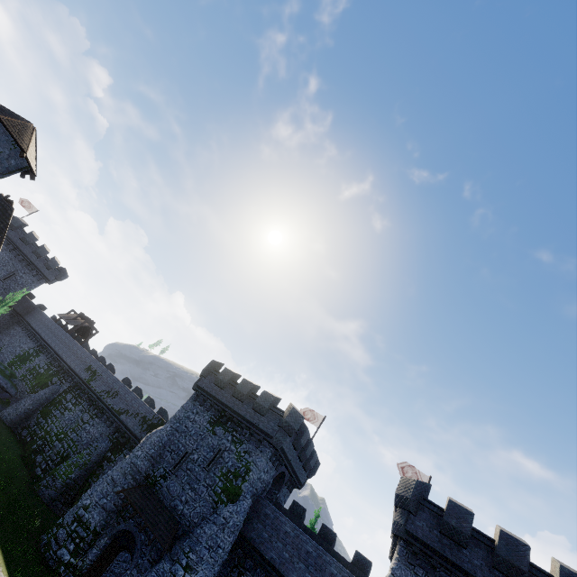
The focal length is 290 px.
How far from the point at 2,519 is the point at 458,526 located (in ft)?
92.6

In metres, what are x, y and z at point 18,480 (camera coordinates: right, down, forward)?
(-22.42, 15.98, 23.95)

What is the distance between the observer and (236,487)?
21016 mm

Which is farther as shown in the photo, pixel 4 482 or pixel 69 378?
pixel 69 378

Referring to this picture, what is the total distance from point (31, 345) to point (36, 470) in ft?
76.5

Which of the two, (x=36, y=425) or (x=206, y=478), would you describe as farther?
(x=36, y=425)

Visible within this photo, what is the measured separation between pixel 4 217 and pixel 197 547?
27.0 m

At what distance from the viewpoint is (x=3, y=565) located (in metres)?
15.6

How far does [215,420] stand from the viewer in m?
25.3

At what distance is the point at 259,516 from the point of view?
21.8 metres

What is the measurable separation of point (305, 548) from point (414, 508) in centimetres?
823

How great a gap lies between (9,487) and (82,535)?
767 centimetres

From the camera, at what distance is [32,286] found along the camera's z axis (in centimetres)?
4884

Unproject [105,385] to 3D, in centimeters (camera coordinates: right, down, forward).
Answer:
(-2192, 1158, 3447)

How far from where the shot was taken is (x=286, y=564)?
19.4 meters

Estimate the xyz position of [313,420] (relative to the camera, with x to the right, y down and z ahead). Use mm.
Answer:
(2806, 14950, 32656)

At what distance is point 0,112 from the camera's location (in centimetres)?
2008

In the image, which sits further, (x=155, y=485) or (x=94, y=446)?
(x=94, y=446)

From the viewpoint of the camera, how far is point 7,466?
79.9 ft

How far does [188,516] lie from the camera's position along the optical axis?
20.2 metres

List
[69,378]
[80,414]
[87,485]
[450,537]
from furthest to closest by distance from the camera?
[69,378] > [80,414] > [87,485] > [450,537]

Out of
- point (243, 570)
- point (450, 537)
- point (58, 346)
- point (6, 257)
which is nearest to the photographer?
point (450, 537)

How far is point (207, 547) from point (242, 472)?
4535 millimetres
